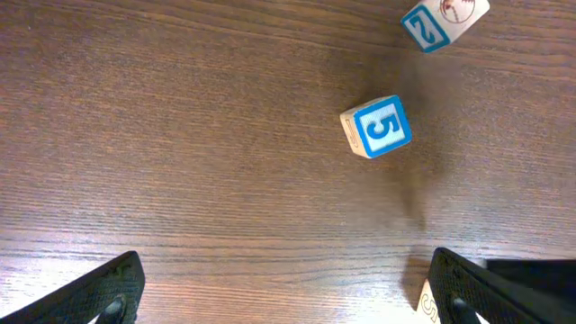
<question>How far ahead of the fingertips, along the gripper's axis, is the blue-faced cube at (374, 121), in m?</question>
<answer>0.097 meters</answer>
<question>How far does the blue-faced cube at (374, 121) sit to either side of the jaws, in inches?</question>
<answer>2.0 inches right</answer>
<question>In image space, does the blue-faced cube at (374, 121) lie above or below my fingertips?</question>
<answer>above</answer>
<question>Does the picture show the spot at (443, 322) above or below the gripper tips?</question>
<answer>below</answer>
